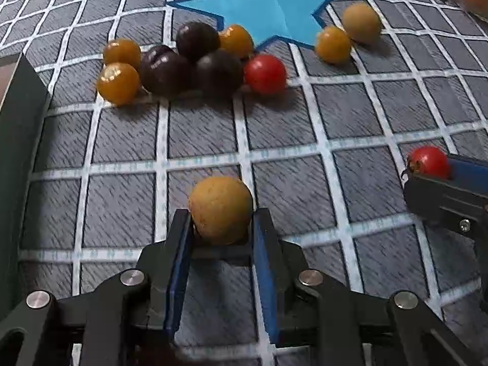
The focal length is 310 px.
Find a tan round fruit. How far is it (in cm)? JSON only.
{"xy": [220, 202], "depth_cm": 10.9}
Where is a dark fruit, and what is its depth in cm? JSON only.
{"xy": [198, 38], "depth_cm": 16.2}
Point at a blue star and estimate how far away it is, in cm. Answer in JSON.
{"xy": [274, 11], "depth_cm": 20.4}
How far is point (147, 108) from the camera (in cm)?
16.3
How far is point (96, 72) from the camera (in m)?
0.182
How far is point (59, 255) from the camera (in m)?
0.121
